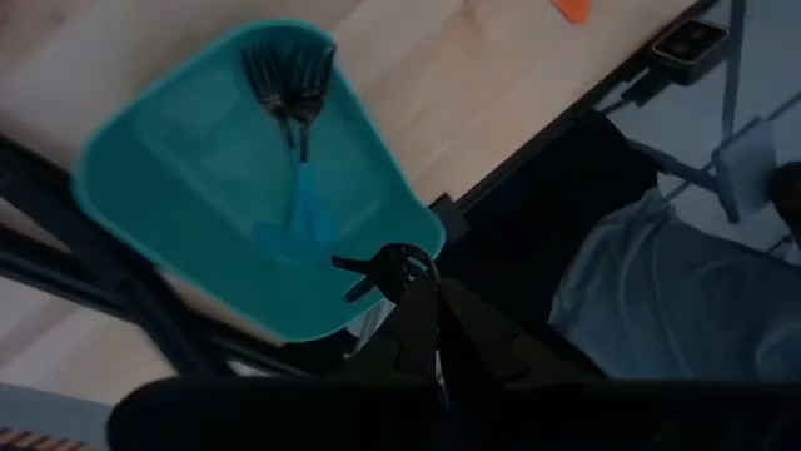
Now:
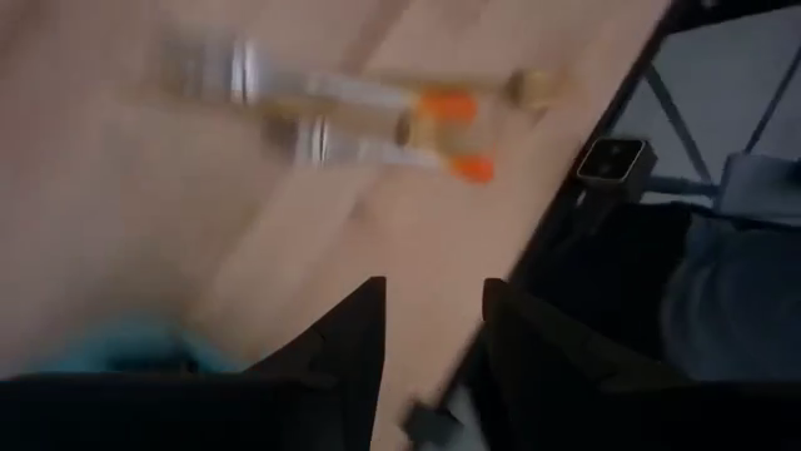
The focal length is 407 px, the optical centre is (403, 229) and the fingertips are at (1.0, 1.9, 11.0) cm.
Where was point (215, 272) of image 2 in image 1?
[333, 27]
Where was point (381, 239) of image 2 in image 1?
[475, 45]
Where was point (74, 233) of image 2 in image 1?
out of view
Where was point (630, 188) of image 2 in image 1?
[693, 72]
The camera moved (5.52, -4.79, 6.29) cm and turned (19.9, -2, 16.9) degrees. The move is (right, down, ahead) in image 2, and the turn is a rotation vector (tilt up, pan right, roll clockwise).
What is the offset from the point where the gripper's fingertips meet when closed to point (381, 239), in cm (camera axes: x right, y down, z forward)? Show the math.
Same point in image 1: (475, 45)
Lens distortion: small
Without the rotation = (475, 45) rotated by (-19.9, 2, -16.9) degrees = (450, 182)
Parallax in x = 450 - 381 = 69 px
Pixels from centre = 450 - 403 = 47 px
Depth = (focal length * move right - pixels from centre * move ahead) / parallax = (407 * 5.52 - 47 * 6.29) / 69 = (2246.64 - 295.63) / 69 = 1951.01 / 69 = 28.3 cm
Right of the camera = (x - centre x) * depth / focal length = (381 - 403) * 28.3 / 407 = -1.5 cm
Down from the camera = (y - centre y) * depth / focal length = (239 - 229) * 28.3 / 407 = 0.7 cm
From the fingertips = (right, down, depth) - fingertips = (-1.5, 0.7, 28.3) - (1.0, 1.9, 11.0) = (-2.5, -1.2, 17.3) cm
Between the fingers? no
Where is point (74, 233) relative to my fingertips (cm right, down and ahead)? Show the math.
Same point in image 1: out of view, so can't triangulate
Depth by eye ≈ 19.8 cm
Right of the camera ≈ -16.2 cm
Down from the camera ≈ 0.2 cm
From the fingertips = (right, down, depth) - fingertips = (-16.2, 0.2, 19.8) - (1.0, 1.9, 11.0) = (-17.2, -1.7, 8.8) cm
Between the fingers? no
